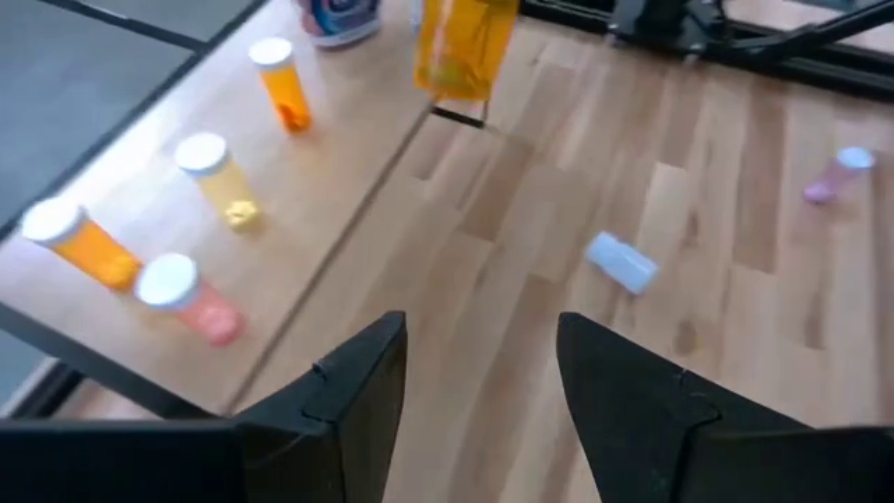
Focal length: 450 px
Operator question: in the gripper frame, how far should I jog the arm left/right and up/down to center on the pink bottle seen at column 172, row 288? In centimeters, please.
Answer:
left 13.5 centimeters and down 2.7 centimeters
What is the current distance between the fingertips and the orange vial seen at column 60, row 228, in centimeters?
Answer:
roughly 23.4 centimeters
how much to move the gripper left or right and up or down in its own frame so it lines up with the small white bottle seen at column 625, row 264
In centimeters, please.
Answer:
right 14.9 centimeters and down 9.4 centimeters
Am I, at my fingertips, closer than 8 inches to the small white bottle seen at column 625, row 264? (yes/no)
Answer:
no
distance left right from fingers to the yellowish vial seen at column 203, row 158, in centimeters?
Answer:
left 14.3 centimeters
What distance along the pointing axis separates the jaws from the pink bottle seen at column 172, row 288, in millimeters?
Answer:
roughly 87 millimeters
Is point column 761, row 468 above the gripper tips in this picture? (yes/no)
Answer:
no
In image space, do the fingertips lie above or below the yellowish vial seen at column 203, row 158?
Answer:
below
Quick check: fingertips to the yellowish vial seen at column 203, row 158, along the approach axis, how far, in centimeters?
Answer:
roughly 14.7 centimeters
